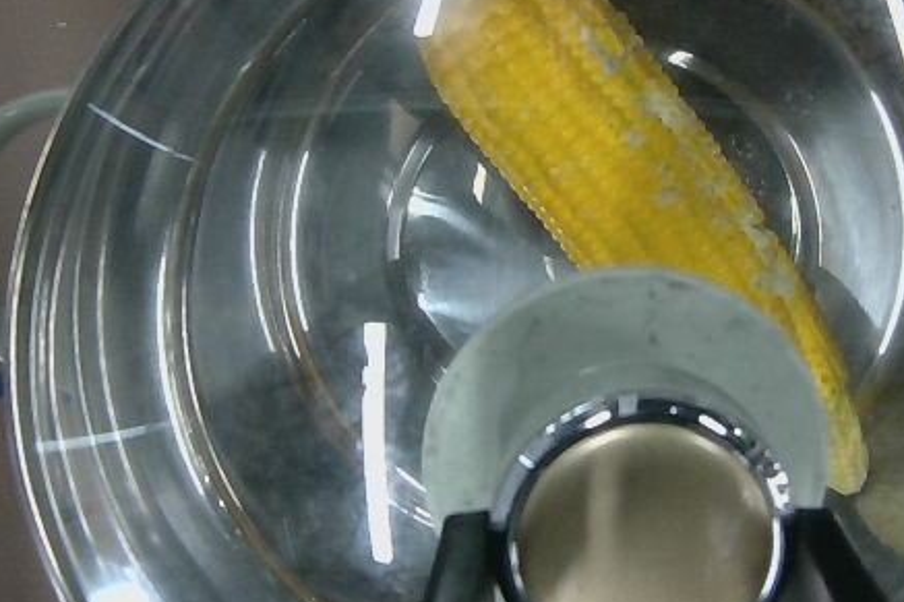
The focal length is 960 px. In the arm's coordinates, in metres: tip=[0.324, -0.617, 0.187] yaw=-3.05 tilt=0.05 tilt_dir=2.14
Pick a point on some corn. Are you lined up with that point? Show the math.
Corn: at (543, 71)
Going straight down, the gripper lands at: (637, 563)
Error right in the picture: about -0.014 m
Error up in the picture: about 0.082 m
Picture right, in the arm's axes = (cos(yaw), sin(yaw)) = (cos(-3.05), sin(-3.05)) = (-0.996, -0.091)
Picture up, in the arm's axes = (-sin(yaw), cos(yaw)) = (0.091, -0.996)
Move = error right * picture right + error up * picture up = -0.014 * (-0.996, -0.091) + 0.082 * (0.091, -0.996) = (0.021, -0.080) m
Target = tip + move = (0.324, -0.617) + (0.021, -0.080) = (0.345, -0.697) m
Length of the move = sqrt(0.021^2 + (-0.080)^2) = 0.083 m
Lined up (within 0.02 m)? 0.083 >= 0.02, so no
